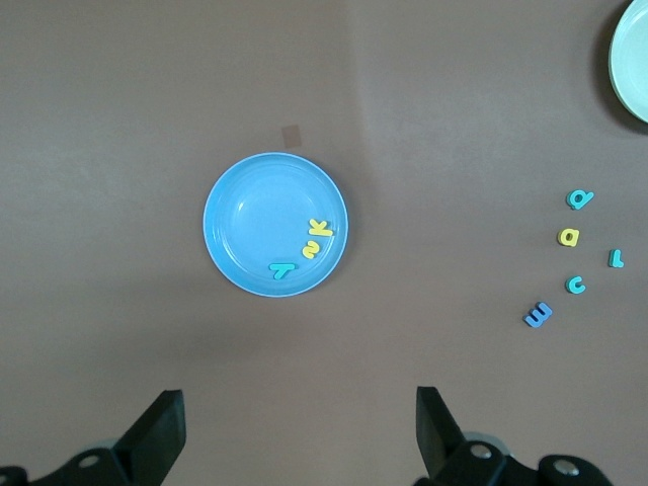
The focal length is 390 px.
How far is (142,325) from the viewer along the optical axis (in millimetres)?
578

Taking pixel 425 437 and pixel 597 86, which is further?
pixel 597 86

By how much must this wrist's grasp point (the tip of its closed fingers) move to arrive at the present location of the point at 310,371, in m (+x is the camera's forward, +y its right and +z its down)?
(0.423, -0.015, 0.123)

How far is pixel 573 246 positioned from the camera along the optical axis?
0.564 meters

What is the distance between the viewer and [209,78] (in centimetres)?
53.4

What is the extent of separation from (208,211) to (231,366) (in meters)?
0.234

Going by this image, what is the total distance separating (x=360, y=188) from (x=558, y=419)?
0.466 m

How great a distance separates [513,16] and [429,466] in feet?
1.945

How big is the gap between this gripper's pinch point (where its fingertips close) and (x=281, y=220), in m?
0.406

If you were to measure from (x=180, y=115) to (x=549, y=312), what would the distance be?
59.6cm

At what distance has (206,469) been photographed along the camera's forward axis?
1.993ft

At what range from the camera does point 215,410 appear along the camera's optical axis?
595 mm

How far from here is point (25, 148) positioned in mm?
545

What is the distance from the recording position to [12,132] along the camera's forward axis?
54.2 centimetres

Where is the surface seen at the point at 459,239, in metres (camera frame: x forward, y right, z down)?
(0.563, 0.190, -0.012)

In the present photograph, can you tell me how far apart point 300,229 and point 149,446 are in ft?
1.457

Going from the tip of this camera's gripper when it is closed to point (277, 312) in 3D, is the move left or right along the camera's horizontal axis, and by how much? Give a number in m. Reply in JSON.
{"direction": "left", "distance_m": 0.062}

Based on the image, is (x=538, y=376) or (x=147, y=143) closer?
(x=147, y=143)

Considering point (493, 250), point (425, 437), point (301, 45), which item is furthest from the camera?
point (493, 250)

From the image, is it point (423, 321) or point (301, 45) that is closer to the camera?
point (301, 45)

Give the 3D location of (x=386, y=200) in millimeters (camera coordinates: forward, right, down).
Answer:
(556, 84, -66)

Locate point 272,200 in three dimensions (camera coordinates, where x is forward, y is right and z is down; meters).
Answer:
(0.550, -0.076, -0.065)

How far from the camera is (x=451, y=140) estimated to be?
1.788 ft

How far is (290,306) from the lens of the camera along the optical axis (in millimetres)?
574

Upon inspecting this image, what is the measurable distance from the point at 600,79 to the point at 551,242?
0.232 m

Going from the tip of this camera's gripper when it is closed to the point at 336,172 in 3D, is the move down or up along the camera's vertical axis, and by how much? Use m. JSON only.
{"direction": "up", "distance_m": 0.167}

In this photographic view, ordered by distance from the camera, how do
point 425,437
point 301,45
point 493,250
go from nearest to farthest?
1. point 425,437
2. point 301,45
3. point 493,250
